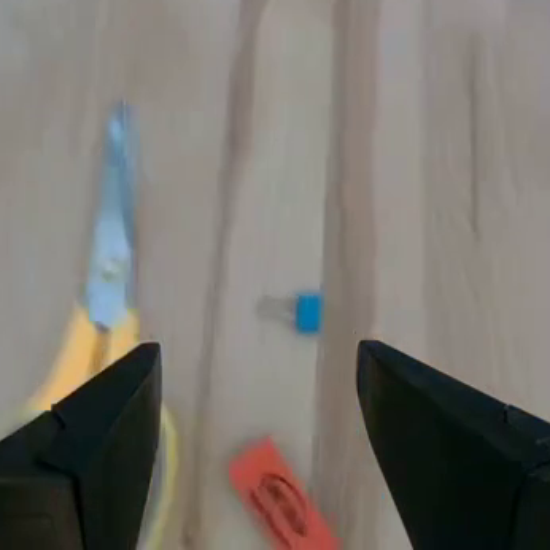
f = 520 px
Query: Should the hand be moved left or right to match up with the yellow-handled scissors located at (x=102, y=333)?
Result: Left.
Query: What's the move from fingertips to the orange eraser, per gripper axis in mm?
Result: Right: 14 millimeters, then down: 88 millimeters, then forward: 54 millimeters.
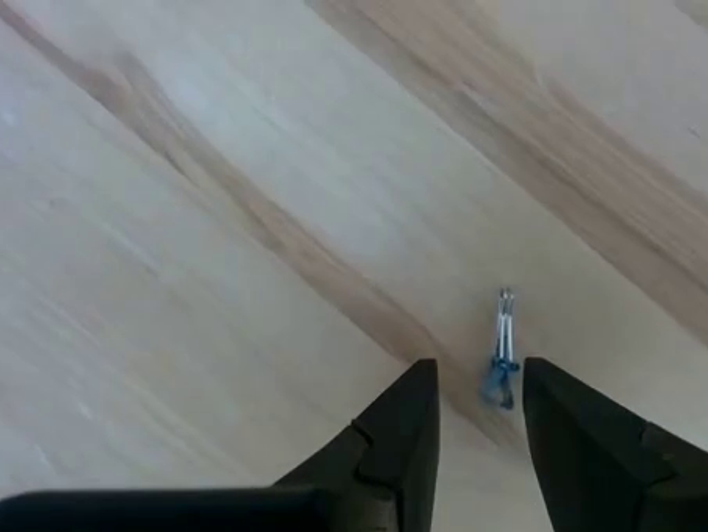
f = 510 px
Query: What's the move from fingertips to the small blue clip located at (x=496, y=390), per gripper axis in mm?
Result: Right: 5 millimeters, then down: 6 millimeters, then forward: 4 millimeters.
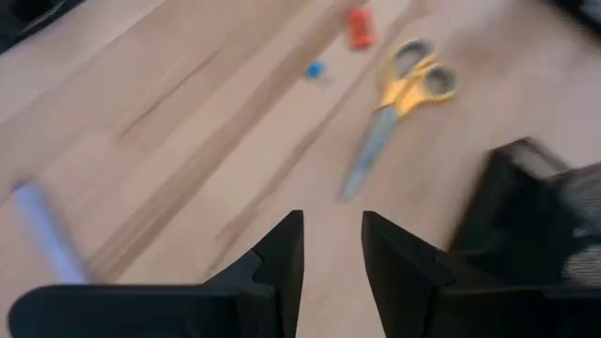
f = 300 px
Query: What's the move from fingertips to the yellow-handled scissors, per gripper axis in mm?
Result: Right: 106 millimeters, then up: 34 millimeters, then forward: 215 millimeters.
